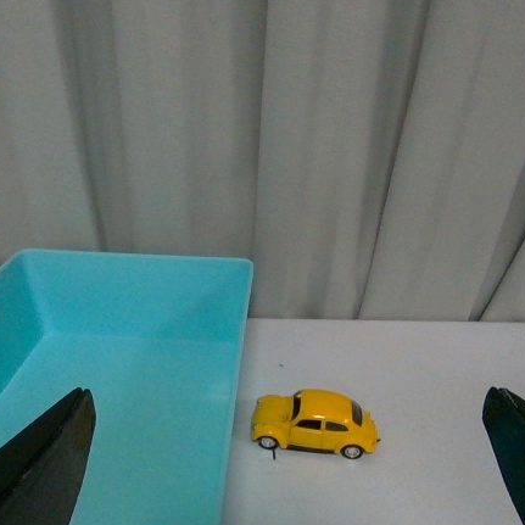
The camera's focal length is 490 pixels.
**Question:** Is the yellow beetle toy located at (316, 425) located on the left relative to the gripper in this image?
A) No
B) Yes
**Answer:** A

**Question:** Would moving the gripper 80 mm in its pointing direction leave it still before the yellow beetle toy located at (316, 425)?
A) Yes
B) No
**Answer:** A

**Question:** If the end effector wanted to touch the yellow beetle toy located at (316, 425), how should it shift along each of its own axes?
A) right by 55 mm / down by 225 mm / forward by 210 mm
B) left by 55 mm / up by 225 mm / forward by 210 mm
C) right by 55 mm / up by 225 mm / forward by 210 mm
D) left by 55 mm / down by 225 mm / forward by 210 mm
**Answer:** A

